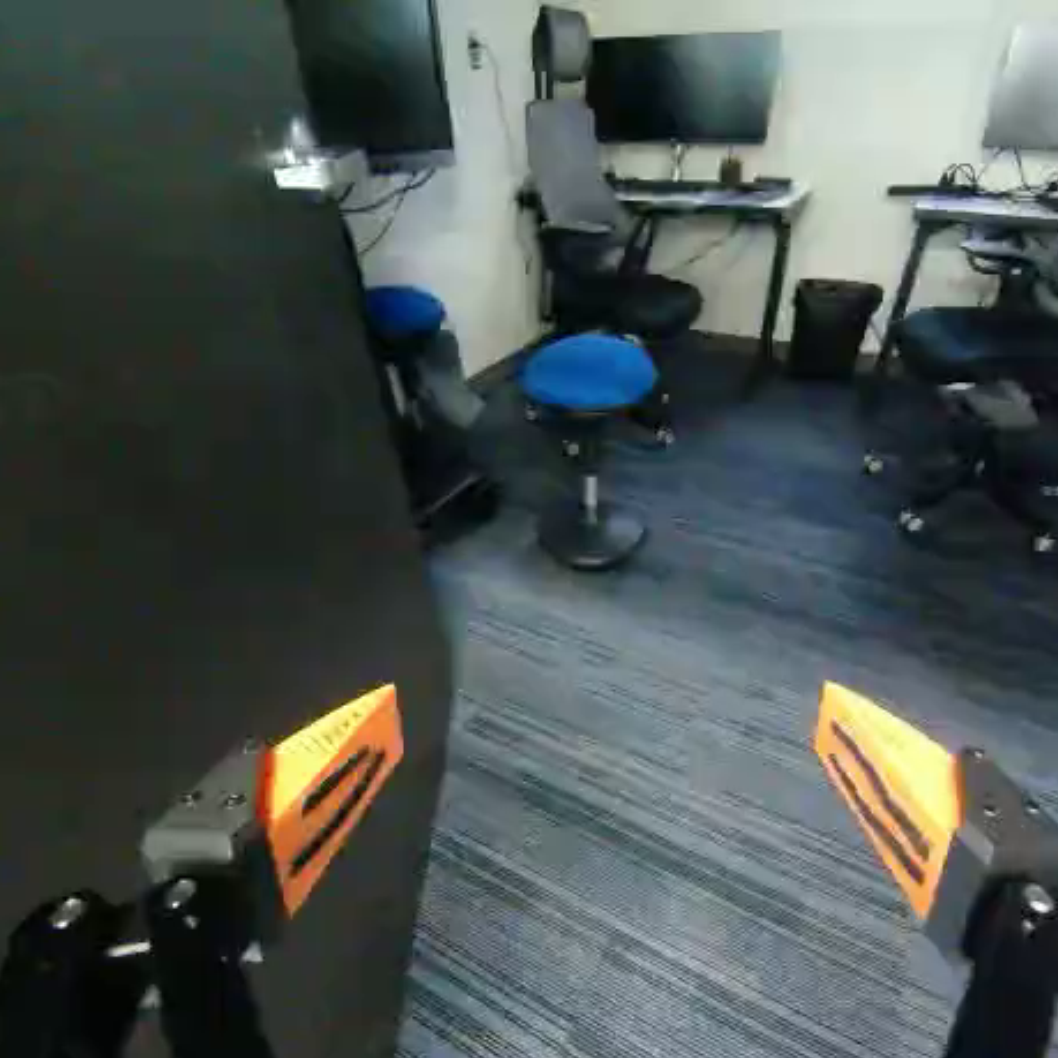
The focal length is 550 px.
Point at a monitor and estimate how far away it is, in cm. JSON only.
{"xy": [658, 88], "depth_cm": 232.4}
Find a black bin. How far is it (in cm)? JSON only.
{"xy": [833, 310], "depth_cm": 244.5}
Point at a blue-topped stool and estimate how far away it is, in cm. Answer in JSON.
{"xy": [582, 379], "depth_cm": 130.5}
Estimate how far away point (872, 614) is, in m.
1.450
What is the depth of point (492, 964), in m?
0.873
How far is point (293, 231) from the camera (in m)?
0.572
